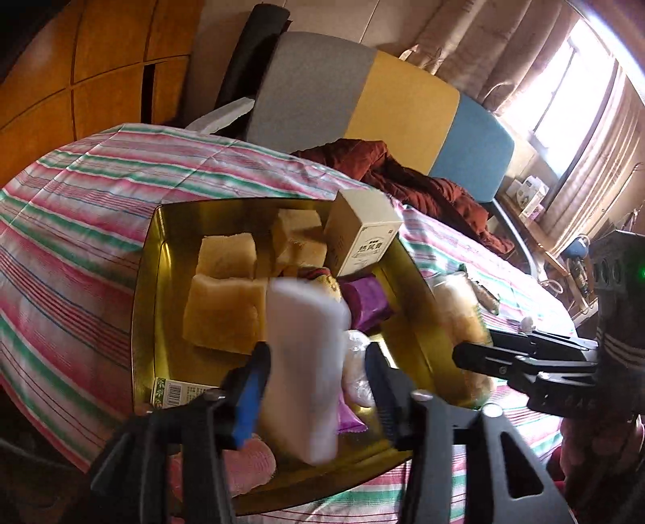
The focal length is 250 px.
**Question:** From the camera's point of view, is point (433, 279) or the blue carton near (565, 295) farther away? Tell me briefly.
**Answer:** No blue carton in view, so I can't say.

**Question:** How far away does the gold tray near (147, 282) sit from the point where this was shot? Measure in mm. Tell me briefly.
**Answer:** The camera is 185 mm from the gold tray near (147, 282).

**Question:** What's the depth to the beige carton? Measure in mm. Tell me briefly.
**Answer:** Somewhere near 221 mm.

